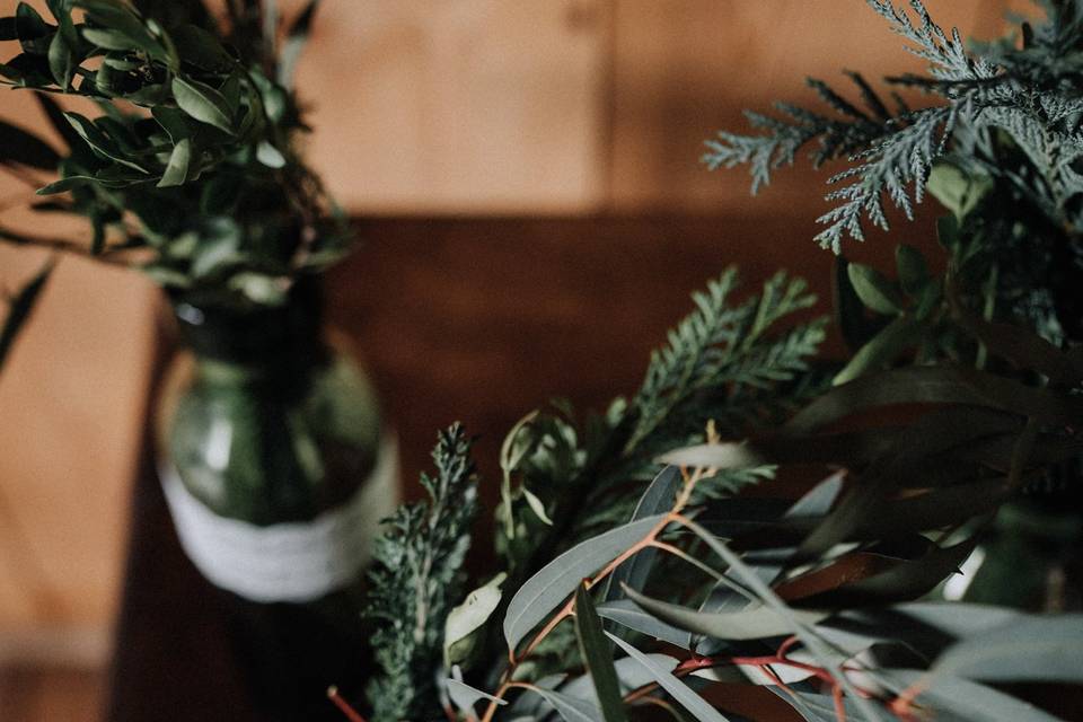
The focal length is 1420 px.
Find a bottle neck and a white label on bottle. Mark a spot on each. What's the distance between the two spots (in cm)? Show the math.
Bottle neck: at (255, 334), depth ≈ 64.6 cm
White label on bottle: at (287, 543), depth ≈ 68.8 cm
Offset across the image ≈ 10.1 cm
Depth offset = 68.8 − 64.6 = 4.2 cm
Straight-line distance = √(offset across the image² + depth offset²) = √(10.1² + 4.2²) = 10.9 cm
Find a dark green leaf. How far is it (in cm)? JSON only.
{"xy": [568, 577], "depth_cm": 49.7}
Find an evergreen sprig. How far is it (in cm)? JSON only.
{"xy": [727, 351], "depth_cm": 61.9}
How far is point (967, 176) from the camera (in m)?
0.565
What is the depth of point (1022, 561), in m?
0.690
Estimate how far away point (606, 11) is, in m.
0.892
